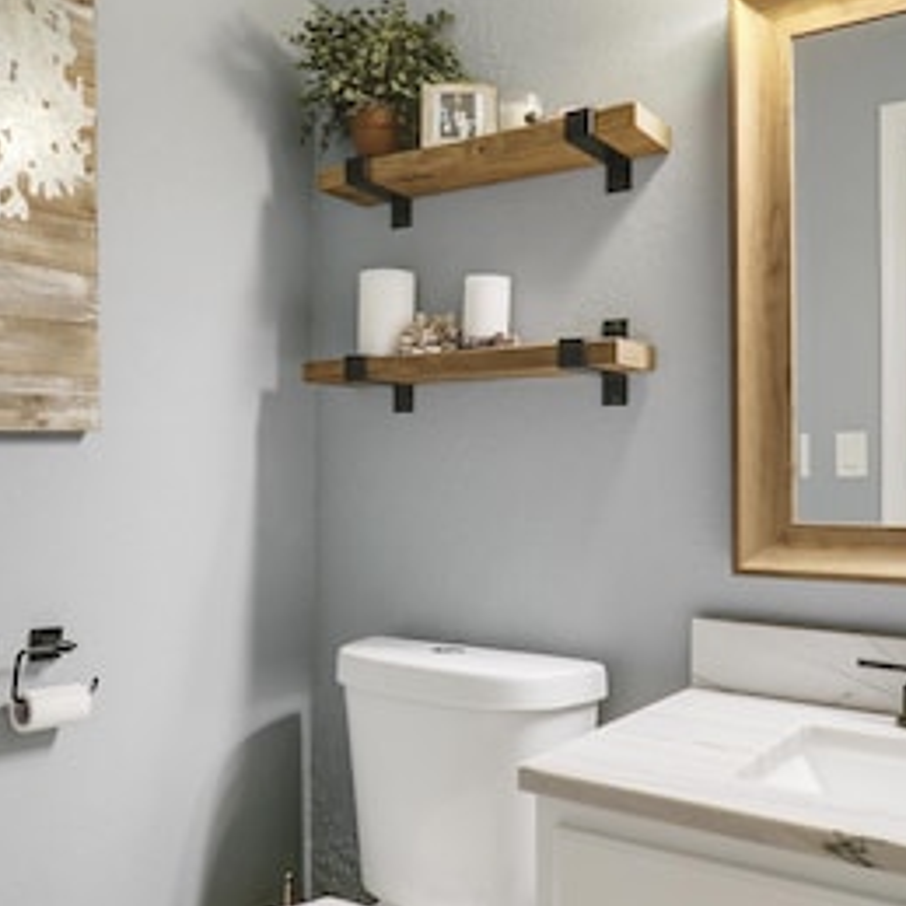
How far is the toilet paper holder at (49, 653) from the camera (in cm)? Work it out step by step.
Edge pixels: (9, 682), (97, 682)
Real size ≈ 13.2 cm
Apparent size = 97 - 9 = 88 px
Focal length ≈ 1070 px
Distance = focal length * real size / apparent size = 1070 * 13.2 / 88 = 160.5 cm
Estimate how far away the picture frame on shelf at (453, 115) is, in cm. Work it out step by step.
Edge pixels: (419, 115), (497, 115)
Real size ≈ 13.0 cm
Apparent size = 497 - 419 = 78 px
Distance = focal length * real size / apparent size = 1070 * 13.0 / 78 = 178.3 cm
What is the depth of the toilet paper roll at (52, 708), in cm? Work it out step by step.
Edge pixels: (8, 712), (94, 703)
Real size ≈ 12.5 cm
Apparent size = sqrt((94 - 8)^2 + (712 - 703)^2) = 86 px
Distance = focal length * real size / apparent size = 1070 * 12.5 / 86 = 155.5 cm
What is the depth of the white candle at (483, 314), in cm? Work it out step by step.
Edge pixels: (486, 273), (486, 344)
Real size ≈ 11.9 cm
Apparent size = 344 - 273 = 71 px
Distance = focal length * real size / apparent size = 1070 * 11.9 / 71 = 179.3 cm
